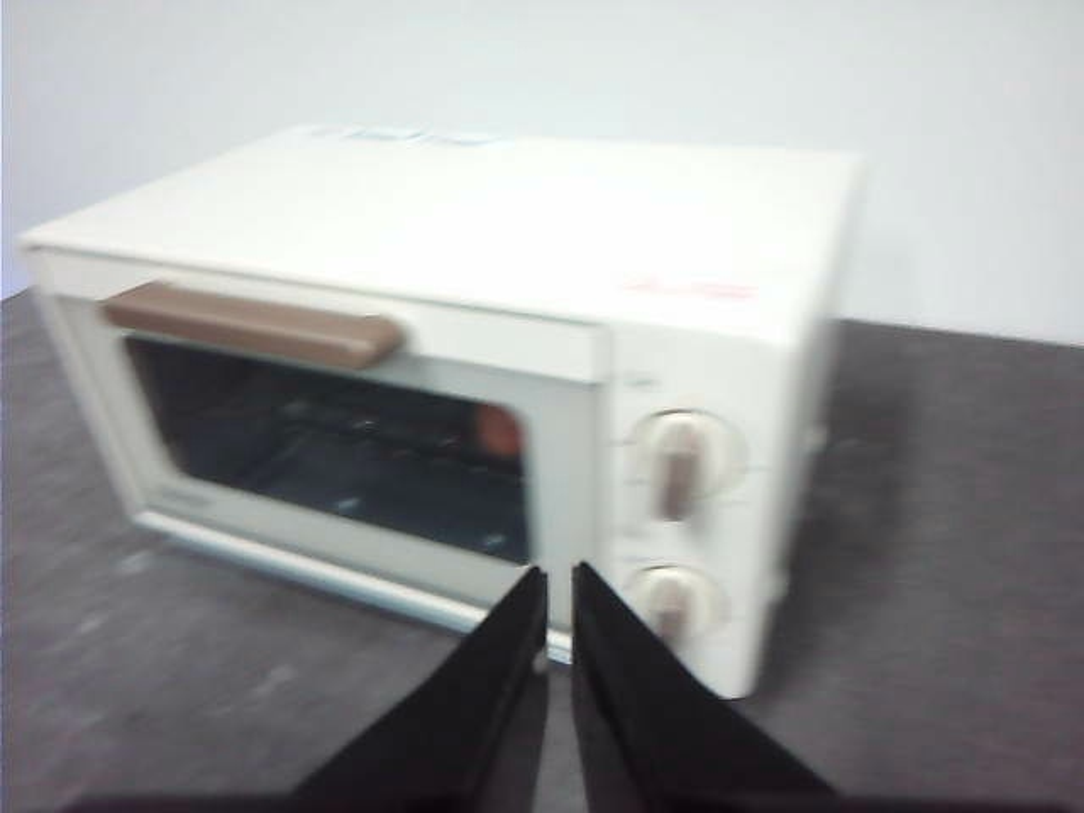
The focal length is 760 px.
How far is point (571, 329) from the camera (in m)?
0.265
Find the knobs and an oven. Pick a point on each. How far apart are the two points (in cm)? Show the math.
Knobs: pixel (681, 461), depth ~ 25.4 cm
Oven: pixel (456, 337), depth ~ 28.8 cm
Offset across the image ~ 9.1 cm
Depth offset = 28.8 - 25.4 = 3.4 cm
Total distance = sqrt(offset across the image**2 + depth offset**2) = sqrt(9.1**2 + 3.4**2) = 9.7 cm
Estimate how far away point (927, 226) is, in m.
0.610
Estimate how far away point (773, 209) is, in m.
0.334
